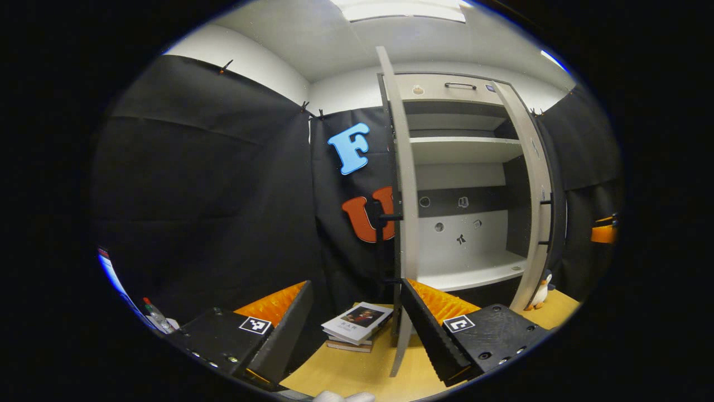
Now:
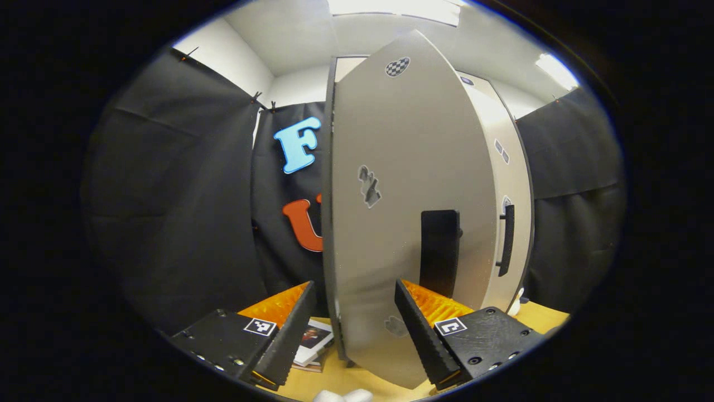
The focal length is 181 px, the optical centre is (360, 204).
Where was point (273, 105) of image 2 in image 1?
[321, 112]
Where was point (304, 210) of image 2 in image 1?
[362, 206]
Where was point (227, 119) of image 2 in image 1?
[283, 128]
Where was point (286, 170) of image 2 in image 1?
[343, 171]
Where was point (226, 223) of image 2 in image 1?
[292, 219]
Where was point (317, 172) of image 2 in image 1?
[371, 172]
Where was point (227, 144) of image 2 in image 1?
[287, 151]
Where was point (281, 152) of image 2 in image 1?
[337, 155]
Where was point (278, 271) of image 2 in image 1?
[336, 261]
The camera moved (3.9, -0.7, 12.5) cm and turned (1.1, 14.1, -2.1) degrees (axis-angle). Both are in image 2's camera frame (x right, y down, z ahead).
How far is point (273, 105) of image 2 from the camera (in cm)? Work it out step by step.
Same point in image 1: (321, 112)
Lens distortion: too large to triangulate
Depth by eye ≈ 83.5 cm
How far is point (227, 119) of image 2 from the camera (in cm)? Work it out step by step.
Same point in image 1: (283, 128)
Lens distortion: too large to triangulate
Depth by eye ≈ 54.9 cm
